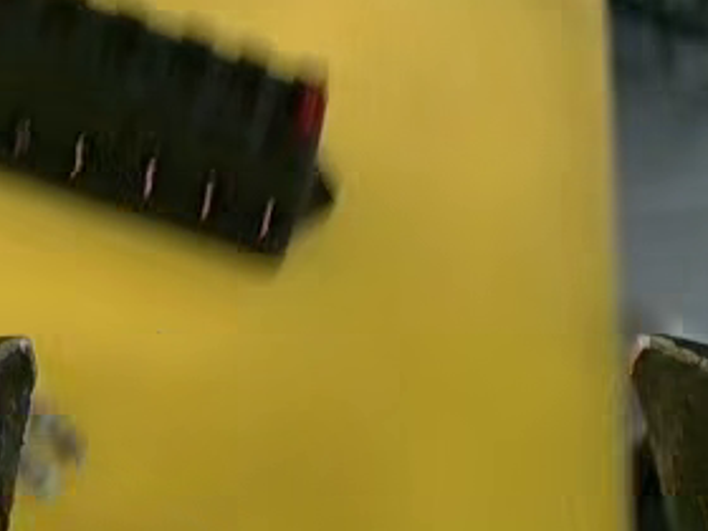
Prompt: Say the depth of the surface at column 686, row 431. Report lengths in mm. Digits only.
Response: 94

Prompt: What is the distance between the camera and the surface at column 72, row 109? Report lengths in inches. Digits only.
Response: 8.8

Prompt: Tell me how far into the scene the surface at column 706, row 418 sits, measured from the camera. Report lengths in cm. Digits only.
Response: 9.1

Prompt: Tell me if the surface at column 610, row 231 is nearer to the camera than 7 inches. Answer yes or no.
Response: No

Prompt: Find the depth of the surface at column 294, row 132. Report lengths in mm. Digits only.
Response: 240

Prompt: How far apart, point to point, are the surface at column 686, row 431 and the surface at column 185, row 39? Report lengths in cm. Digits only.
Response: 17.7

